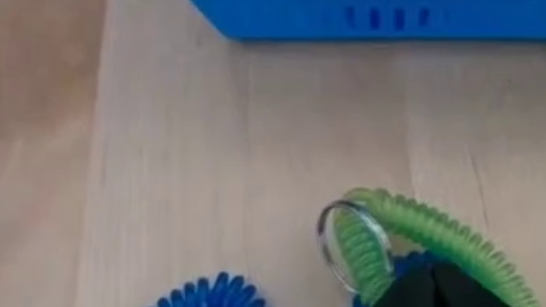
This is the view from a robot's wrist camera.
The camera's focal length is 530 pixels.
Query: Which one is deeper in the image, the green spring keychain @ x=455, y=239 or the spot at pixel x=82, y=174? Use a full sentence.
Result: Of the spot at pixel x=82, y=174 and the green spring keychain @ x=455, y=239, the more remote from the camera is the spot at pixel x=82, y=174.
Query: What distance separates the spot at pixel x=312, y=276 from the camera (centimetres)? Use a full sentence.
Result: The range from the camera to the spot at pixel x=312, y=276 is 13.7 cm.
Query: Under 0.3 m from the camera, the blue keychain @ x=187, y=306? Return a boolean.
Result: True
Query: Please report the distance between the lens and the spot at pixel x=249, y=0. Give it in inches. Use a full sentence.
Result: The z-distance from the camera to the spot at pixel x=249, y=0 is 5.9 in.
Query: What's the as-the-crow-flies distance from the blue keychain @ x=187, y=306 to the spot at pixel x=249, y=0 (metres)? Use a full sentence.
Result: The 3D distance between the blue keychain @ x=187, y=306 and the spot at pixel x=249, y=0 comes to 0.082 m.
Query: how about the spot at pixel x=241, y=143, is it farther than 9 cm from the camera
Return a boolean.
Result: True
